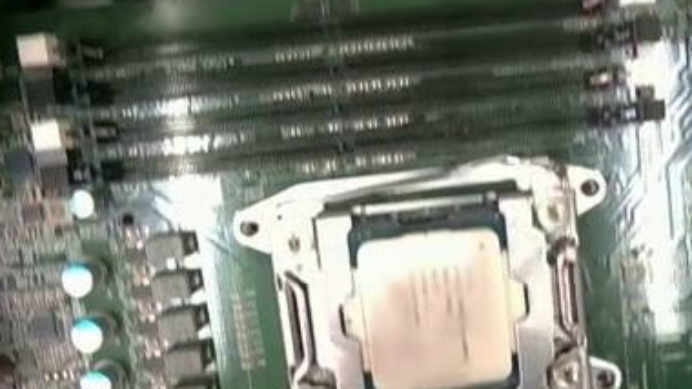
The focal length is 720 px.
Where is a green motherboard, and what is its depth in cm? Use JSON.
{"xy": [84, 299], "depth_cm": 19.6}
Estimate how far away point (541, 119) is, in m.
0.20
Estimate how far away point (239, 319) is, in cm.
20.1
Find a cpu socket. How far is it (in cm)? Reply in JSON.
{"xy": [428, 284], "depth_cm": 19.6}
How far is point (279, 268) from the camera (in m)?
0.20
